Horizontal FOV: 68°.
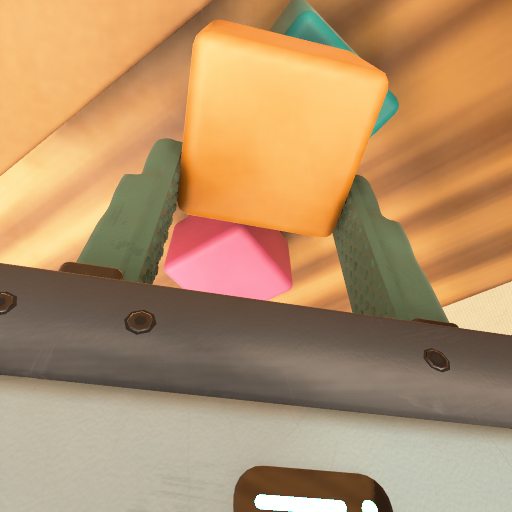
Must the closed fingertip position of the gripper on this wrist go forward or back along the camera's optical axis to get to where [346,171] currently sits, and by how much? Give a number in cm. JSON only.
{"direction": "back", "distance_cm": 2.2}

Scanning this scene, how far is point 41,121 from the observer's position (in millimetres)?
152

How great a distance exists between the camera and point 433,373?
6.4 cm

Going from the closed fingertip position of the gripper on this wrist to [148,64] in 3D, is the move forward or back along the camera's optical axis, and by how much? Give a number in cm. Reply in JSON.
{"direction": "forward", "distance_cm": 5.1}

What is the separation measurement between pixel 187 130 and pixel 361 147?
0.06 meters

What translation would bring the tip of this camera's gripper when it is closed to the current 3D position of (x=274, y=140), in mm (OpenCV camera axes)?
(4, -7, -28)

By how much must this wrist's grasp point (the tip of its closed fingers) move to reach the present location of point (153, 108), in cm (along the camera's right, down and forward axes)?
(-6.0, -5.3, 6.6)

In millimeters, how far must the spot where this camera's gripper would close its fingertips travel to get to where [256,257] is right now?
77

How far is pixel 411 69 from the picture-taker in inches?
8.00

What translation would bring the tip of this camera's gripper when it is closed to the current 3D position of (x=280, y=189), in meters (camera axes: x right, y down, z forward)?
(0.006, 0.007, -0.018)

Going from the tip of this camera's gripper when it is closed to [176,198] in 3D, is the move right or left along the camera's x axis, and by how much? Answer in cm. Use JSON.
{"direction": "left", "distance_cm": 3.0}

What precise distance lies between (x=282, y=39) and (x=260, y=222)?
0.201 feet

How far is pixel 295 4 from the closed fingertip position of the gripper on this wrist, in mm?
83

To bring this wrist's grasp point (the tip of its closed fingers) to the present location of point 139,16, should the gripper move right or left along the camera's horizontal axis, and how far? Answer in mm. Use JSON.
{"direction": "left", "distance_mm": 41}

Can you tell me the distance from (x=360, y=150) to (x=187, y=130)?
0.184 feet

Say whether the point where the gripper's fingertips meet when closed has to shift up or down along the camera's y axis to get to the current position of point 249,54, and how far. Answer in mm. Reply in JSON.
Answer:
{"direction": "up", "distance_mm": 27}

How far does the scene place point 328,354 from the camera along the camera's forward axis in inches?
2.46

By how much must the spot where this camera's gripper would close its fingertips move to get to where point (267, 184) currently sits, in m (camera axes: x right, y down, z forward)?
(0.002, 0.005, -0.020)

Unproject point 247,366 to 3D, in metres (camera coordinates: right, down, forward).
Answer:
(-0.001, 0.017, 0.058)

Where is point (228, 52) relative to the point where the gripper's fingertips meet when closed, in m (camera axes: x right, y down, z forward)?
(-0.010, -0.027, -0.043)
